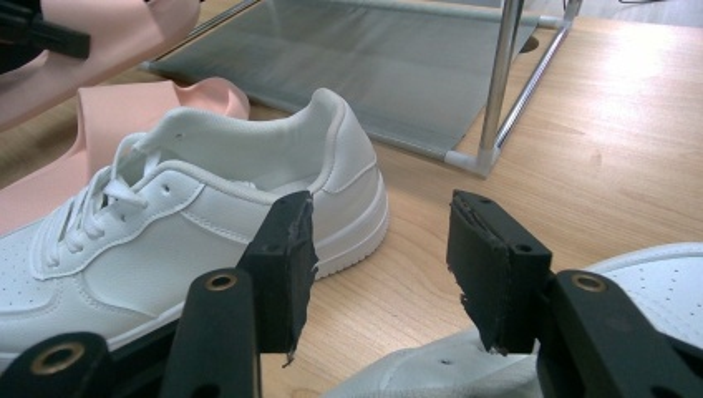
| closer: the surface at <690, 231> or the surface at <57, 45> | The surface at <690, 231>. |
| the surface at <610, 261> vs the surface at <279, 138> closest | The surface at <610, 261>. |
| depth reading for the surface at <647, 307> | 13.7cm. |
